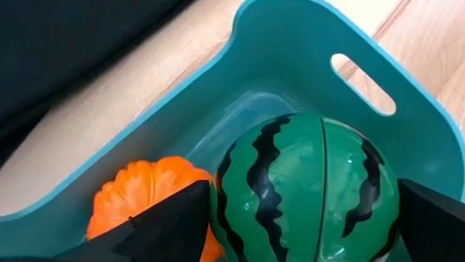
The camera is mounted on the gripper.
Pulled directly away from the camera, would the teal tupperware lead the way ahead of the striped watermelon ball? Yes
To centre the striped watermelon ball in the photo, should the striped watermelon ball be slid left or right, as seen from the camera? Left
If you read the image row by row starting at the top edge, which of the striped watermelon ball or the teal tupperware comes up first? The teal tupperware
